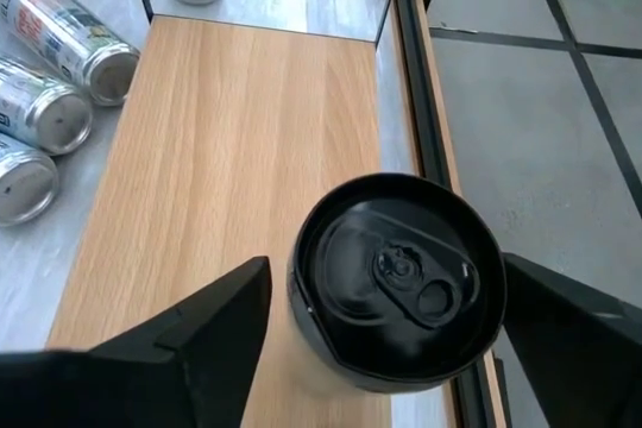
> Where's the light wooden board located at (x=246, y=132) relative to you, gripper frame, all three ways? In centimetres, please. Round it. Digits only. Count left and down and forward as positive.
(9, -1, 20)
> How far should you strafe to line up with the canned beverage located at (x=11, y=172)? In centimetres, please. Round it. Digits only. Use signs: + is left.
23
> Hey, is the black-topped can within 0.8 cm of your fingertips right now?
Nope
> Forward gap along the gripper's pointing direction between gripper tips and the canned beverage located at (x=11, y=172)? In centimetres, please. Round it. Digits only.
14
